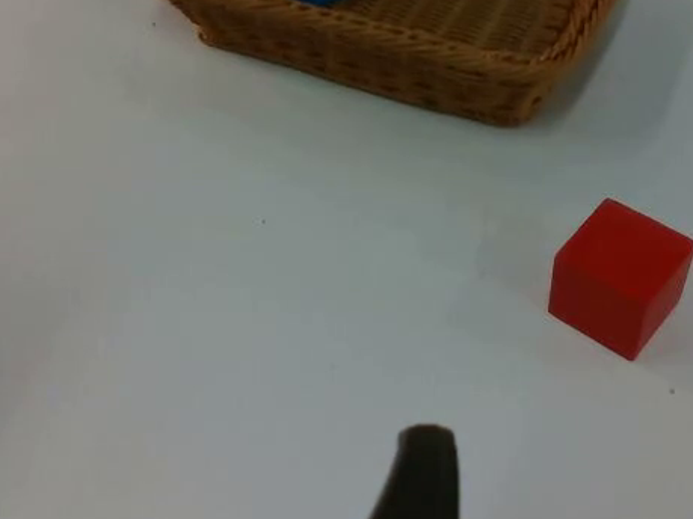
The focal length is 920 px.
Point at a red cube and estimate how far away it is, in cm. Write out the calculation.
Position in the image: (622, 278)
Opposite edges: (584, 333), (652, 218)
Apparent size = √((652 - 584)² + (333 - 218)²) = 134 px
Physical size ≈ 6.6 cm
Distance from the camera = focal length × physical size / apparent size = 920 × 6.6 / 134 = 45.3 cm
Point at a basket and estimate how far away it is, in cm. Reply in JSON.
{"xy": [412, 65], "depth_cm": 53.6}
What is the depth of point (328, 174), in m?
0.55
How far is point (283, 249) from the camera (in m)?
0.51
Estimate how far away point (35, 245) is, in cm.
51.9
